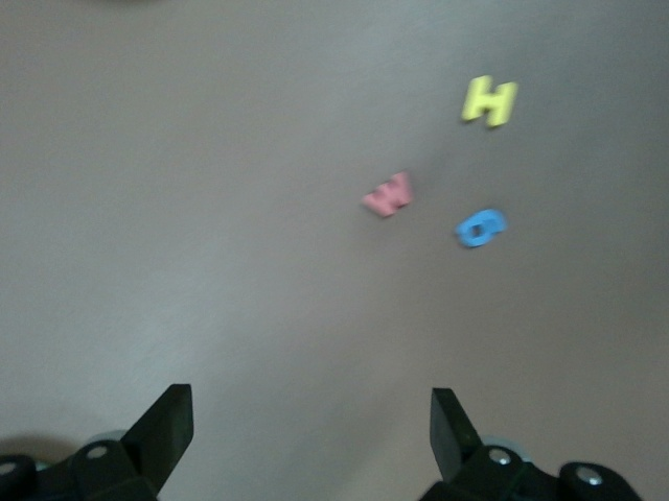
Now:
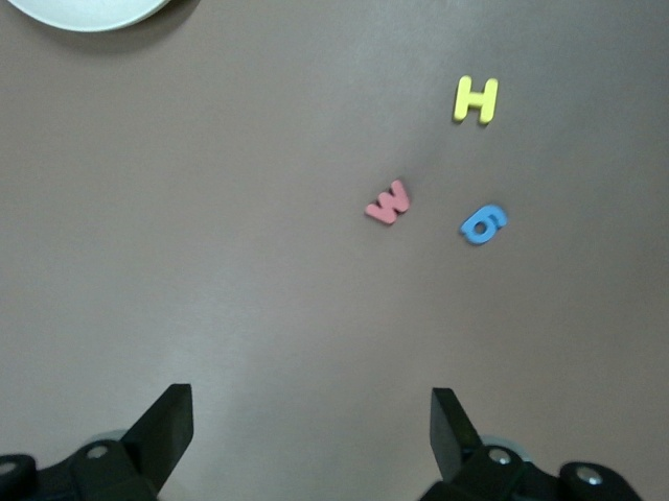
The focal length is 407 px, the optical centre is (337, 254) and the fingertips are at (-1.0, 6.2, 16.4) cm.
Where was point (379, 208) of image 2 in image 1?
[378, 199]
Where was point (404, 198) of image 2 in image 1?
[404, 192]
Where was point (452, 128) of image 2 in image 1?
[461, 128]
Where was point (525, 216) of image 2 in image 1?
[523, 224]
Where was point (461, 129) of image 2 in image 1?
[471, 130]
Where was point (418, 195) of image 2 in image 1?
[419, 190]
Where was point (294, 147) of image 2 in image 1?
[297, 126]
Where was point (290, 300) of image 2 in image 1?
[275, 282]
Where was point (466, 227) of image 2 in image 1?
[463, 228]
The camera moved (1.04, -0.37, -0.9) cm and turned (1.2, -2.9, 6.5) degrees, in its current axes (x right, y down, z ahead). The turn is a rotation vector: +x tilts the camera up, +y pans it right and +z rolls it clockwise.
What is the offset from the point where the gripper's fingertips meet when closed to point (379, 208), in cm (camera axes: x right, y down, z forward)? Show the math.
Same point in image 1: (378, 199)
Lens distortion: small
With the camera's turn undone = (378, 199) rotated by (-1.2, 2.9, -6.5) degrees = (393, 202)
Parallax in x = 393 - 379 = 14 px
Pixels from centre = 393 - 337 = 56 px
Depth = (focal length * move right - pixels from centre * move ahead) / parallax = (407 * 1.04 - 56 * (-0.9)) / 14 = (423.28 - (-50.4)) / 14 = 473.68 / 14 = 33.8 cm
Right of the camera = (x - centre x) * depth / focal length = (379 - 337) * 33.8 / 407 = 3.5 cm
Down from the camera = (y - centre y) * depth / focal length = (208 - 254) * 33.8 / 407 = -3.8 cm
From the fingertips = (right, down, depth) - fingertips = (3.5, -3.8, 33.8) - (-1.0, 6.2, 16.4) = (4.5, -10.0, 17.4) cm
Between the fingers? no
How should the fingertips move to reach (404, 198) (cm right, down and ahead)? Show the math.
Same point in image 1: (404, 192)
Lens distortion: small, but there's too little parallax to triangulate reliably
Estimated depth: about 32.7 cm
Right of the camera = (x - centre x) * depth / focal length = (404 - 337) * 32.7 / 407 = 5.4 cm
Down from the camera = (y - centre y) * depth / focal length = (198 - 254) * 32.7 / 407 = -4.5 cm
From the fingertips = (right, down, depth) - fingertips = (5.4, -4.5, 32.7) - (-1.0, 6.2, 16.4) = (6.4, -10.7, 16.3) cm
Between the fingers? no
